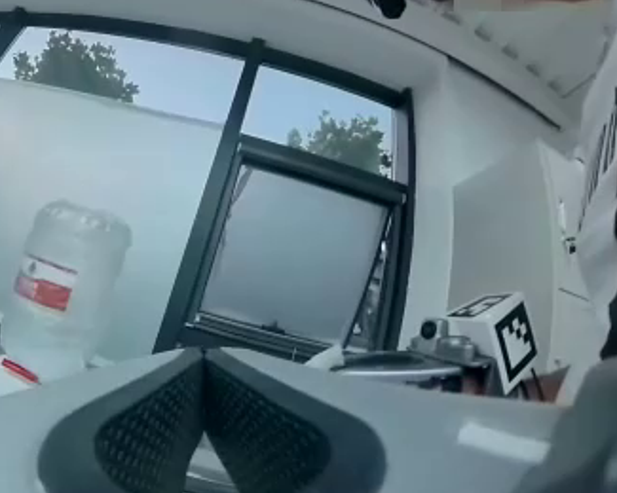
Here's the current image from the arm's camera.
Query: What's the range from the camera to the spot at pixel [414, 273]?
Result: About 134.5 centimeters
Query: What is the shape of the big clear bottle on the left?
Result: It is roughly cylindrical with a rounded shoulder.
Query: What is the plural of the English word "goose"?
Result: The plural of "goose" is "geese".
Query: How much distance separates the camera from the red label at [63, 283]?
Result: About 47.6 centimeters
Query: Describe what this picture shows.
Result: A tilted view from a gripper's camera shows dark gripper fingers in a white room, with a large clear bottle, a dark-framed window with trees outside, and a white box with black markers.
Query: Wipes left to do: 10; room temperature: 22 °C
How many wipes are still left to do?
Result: There are 10 wipes left to do.
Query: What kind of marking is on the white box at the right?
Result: A black-and-white square marker
